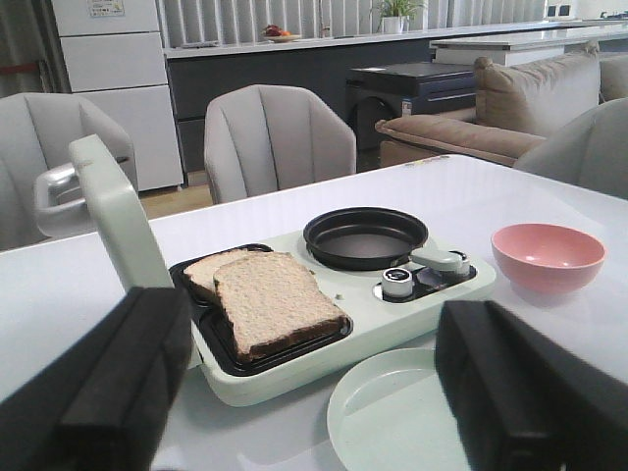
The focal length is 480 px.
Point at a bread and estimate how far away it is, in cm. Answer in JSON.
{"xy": [276, 306], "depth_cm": 47.7}
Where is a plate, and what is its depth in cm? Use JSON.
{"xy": [391, 421], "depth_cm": 43.3}
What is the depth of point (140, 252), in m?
0.333
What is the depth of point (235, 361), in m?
0.437
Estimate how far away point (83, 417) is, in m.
0.069
